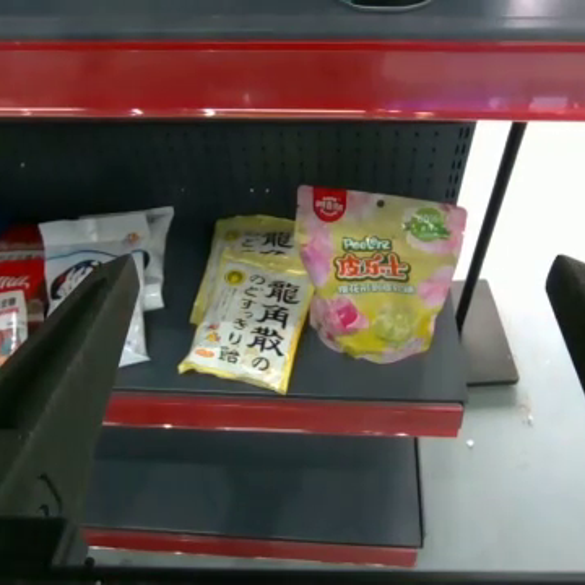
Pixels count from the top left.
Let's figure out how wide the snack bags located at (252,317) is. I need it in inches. Somewhere near 4.8 inches.
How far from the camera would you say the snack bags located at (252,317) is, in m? It's about 0.661 metres away.
